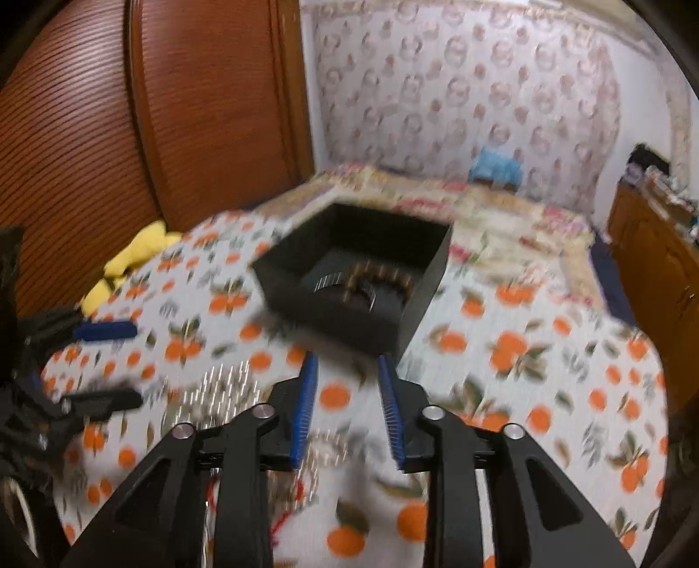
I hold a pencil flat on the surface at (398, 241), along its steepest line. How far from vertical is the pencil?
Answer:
12 degrees
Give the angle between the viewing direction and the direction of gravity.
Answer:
49 degrees
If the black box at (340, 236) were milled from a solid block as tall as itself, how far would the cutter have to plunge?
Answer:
2.0 inches
